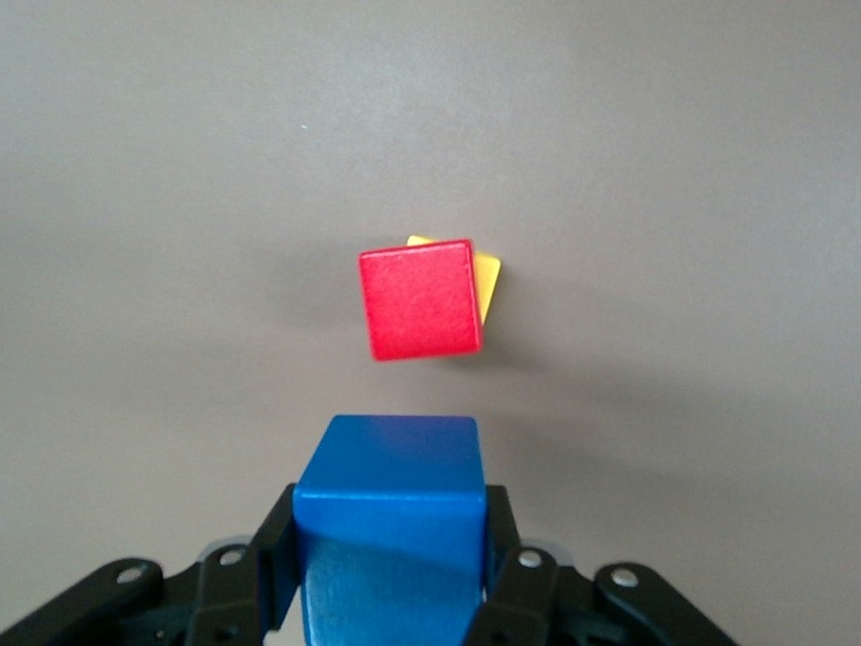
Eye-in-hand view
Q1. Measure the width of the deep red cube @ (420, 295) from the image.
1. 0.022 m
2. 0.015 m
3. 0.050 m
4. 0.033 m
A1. 3

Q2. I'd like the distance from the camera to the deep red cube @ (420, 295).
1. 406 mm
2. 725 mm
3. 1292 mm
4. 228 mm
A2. 4

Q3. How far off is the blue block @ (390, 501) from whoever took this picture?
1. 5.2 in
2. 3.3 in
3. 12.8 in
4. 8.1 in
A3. 1

